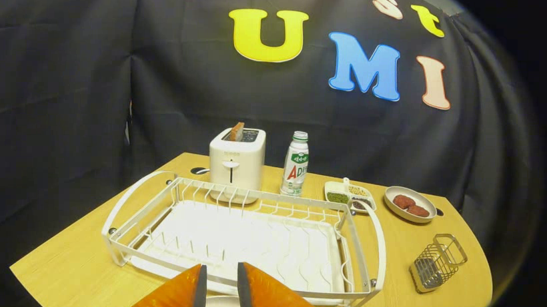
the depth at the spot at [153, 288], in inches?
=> 8.4 inches.
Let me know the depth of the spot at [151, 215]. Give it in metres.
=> 0.377 metres.
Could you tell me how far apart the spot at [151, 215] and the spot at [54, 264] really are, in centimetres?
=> 24.1 centimetres.
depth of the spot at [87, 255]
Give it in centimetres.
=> 23.1 centimetres.
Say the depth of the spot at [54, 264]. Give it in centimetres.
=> 17.3 centimetres.
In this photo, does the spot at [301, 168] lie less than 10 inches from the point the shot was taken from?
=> No.
